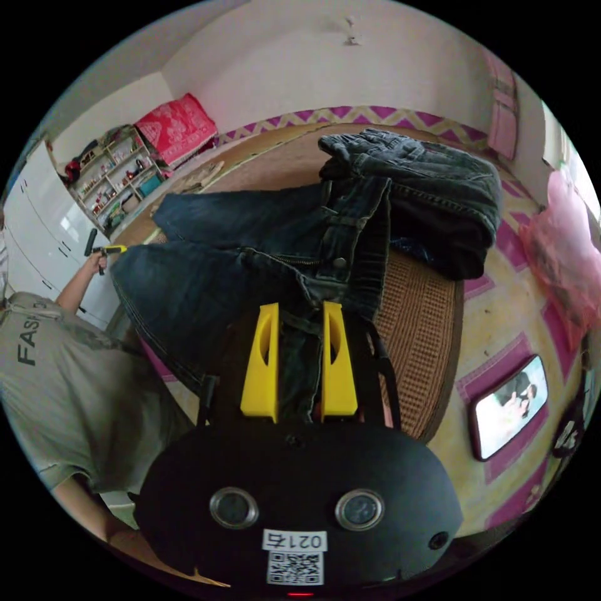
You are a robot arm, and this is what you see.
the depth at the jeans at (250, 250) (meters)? ~0.305 m
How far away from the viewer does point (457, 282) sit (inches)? ~9.1 in
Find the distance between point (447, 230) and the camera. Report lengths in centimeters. ~19.4 cm
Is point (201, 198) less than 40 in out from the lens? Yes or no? yes
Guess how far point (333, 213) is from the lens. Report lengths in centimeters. ~28.6 cm
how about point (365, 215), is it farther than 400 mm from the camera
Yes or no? no
